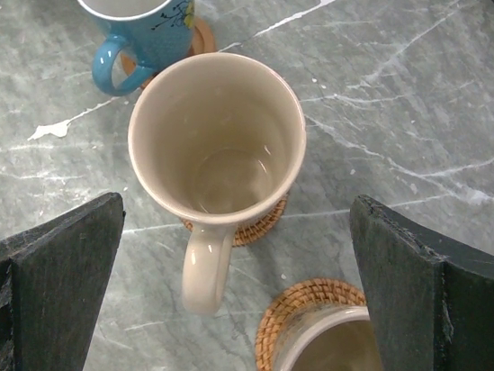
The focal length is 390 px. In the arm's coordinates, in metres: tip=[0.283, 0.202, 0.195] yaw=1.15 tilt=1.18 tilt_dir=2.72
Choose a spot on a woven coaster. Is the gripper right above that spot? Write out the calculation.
Woven coaster: at (318, 291)
Going straight down, the gripper lands at: (239, 219)
Gap right in the picture ≈ 0.059 m
Gap up in the picture ≈ -0.036 m
Picture right, in the arm's axes = (cos(yaw), sin(yaw)) = (cos(1.15), sin(1.15)) = (0.408, 0.913)
Picture up, in the arm's axes = (-sin(yaw), cos(yaw)) = (-0.913, 0.408)
Move = gap right × picture right + gap up × picture up = 0.059 × (0.408, 0.913) + (-0.036) × (-0.913, 0.408) = (0.057, 0.039) m
Target = tip + move = (0.283, 0.202) + (0.057, 0.039) = (0.340, 0.241) m
Distance to move = √(0.057² + 0.039²) = 0.069 m
Lined up (within 0.02 m)? 0.069 ≥ 0.02, so no
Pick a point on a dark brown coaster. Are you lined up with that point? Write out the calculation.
Dark brown coaster: at (202, 43)
Going straight down, the gripper lands at: (239, 219)
Gap right in the picture ≈ -0.042 m
Gap up in the picture ≈ 0.189 m
Picture right, in the arm's axes = (cos(yaw), sin(yaw)) = (cos(1.15), sin(1.15)) = (0.408, 0.913)
Picture up, in the arm's axes = (-sin(yaw), cos(yaw)) = (-0.913, 0.408)
Move = gap right × picture right + gap up × picture up = -0.042 × (0.408, 0.913) + 0.189 × (-0.913, 0.408) = (-0.190, 0.039) m
Target = tip + move = (0.283, 0.202) + (-0.190, 0.039) = (0.093, 0.241) m
Distance to move = √((-0.190)² + 0.039²) = 0.194 m
Lined up (within 0.02 m)? 0.194 ≥ 0.02, so no
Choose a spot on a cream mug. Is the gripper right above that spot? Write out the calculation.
Cream mug: at (216, 131)
Going straight down, the gripper lands at: (239, 219)
Gap right in the picture ≈ -0.021 m
Gap up in the picture ≈ 0.075 m
Picture right, in the arm's axes = (cos(yaw), sin(yaw)) = (cos(1.15), sin(1.15)) = (0.408, 0.913)
Picture up, in the arm's axes = (-sin(yaw), cos(yaw)) = (-0.913, 0.408)
Move = gap right × picture right + gap up × picture up = -0.021 × (0.408, 0.913) + 0.075 × (-0.913, 0.408) = (-0.077, 0.011) m
Target = tip + move = (0.283, 0.202) + (-0.077, 0.011) = (0.206, 0.213) m
Distance to move = √((-0.077)² + 0.011²) = 0.078 m
Lined up (within 0.02 m)? 0.078 ≥ 0.02, so no
